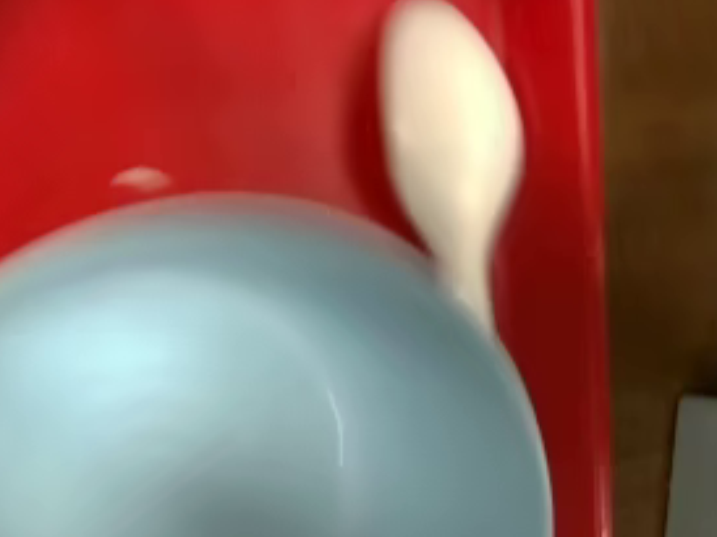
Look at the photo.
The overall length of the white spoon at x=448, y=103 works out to 6.7 cm.
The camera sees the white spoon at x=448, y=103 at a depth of 18.0 cm.
